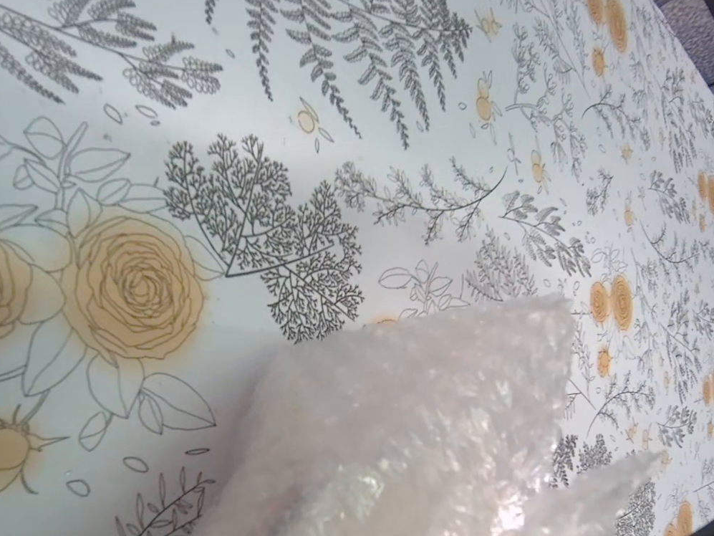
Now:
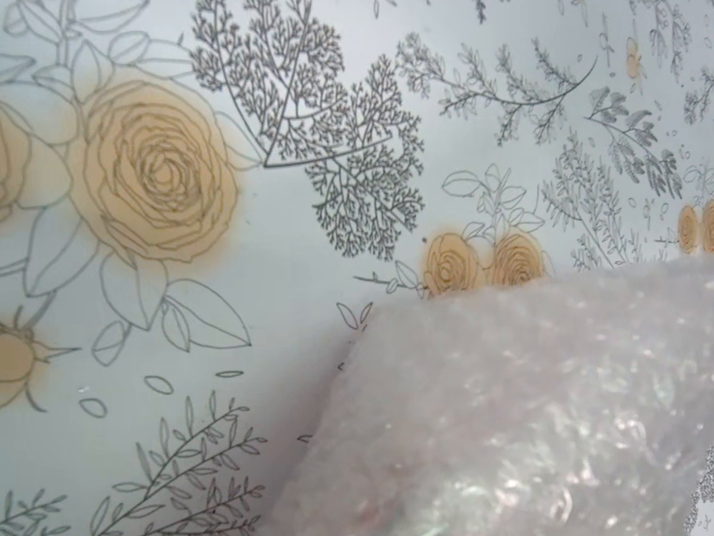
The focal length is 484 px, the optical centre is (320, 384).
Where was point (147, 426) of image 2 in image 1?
[124, 501]
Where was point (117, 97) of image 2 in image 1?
[103, 230]
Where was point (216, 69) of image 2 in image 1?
[185, 202]
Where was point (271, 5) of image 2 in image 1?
[230, 150]
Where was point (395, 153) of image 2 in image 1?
[337, 257]
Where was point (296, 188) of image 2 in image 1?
[253, 291]
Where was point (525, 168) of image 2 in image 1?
[450, 261]
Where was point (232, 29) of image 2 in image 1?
[198, 170]
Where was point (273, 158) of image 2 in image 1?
[233, 268]
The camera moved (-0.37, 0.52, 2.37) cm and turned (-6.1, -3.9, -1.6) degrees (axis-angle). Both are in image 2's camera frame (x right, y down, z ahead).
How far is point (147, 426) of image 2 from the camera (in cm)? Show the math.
Match in image 1: (124, 501)
Lens distortion: small, but non-square pixels can throw off triangulation
Depth by eye ~ 11.8 cm
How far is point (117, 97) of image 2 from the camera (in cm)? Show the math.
Match in image 1: (103, 230)
Lens distortion: small, but non-square pixels can throw off triangulation
Depth by eye ~ 11.0 cm
